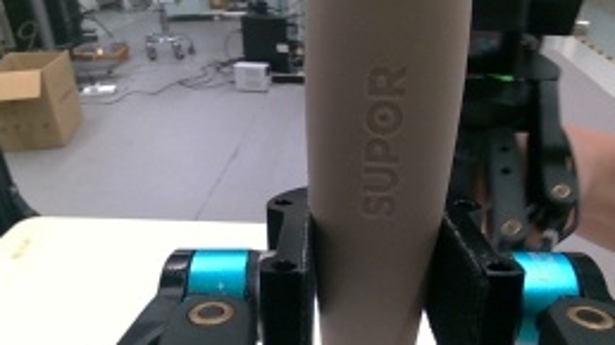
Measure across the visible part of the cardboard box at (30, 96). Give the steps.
Physical size: about 47.3 cm
Edges: (20, 53), (42, 148)
Apparent size = sqrt((42 - 20)^2 + (148 - 53)^2) = 98 px
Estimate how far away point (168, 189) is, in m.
2.057
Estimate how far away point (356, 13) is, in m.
0.070
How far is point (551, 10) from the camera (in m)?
0.163
